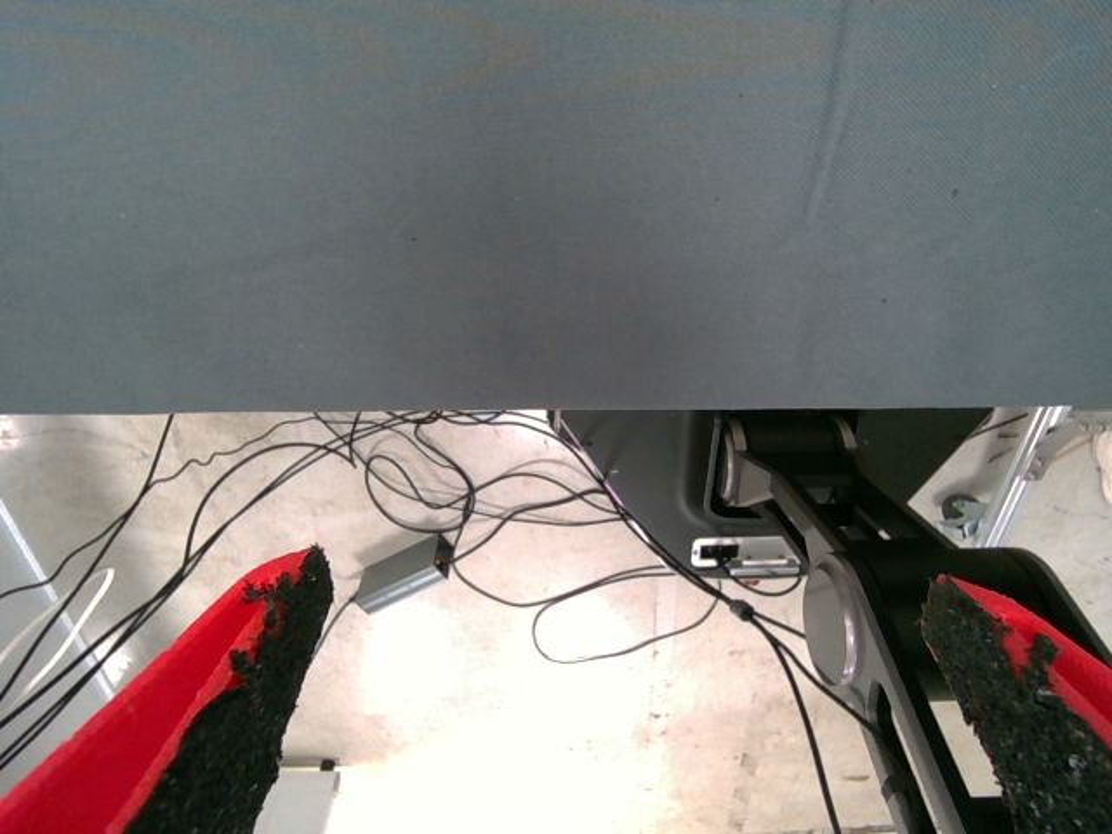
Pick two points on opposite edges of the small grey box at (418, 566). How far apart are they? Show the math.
Physical size ~ 23.7 cm
Endpoints: (356, 594), (453, 551)
Size in pixels = sqrt((453 - 356)**2 + (594 - 551)**2) = 106 px
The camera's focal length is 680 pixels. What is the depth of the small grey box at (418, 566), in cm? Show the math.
Depth = focal length * physical size / size in pixels = 680 * 23.7 / 106 = 152.0 cm
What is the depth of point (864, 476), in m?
0.81
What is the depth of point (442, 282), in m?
0.23
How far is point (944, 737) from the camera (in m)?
0.44
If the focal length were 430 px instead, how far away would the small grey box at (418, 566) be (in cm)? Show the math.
Depth = focal length * physical size / size in pixels = 430 * 23.7 / 106 = 96.1 cm
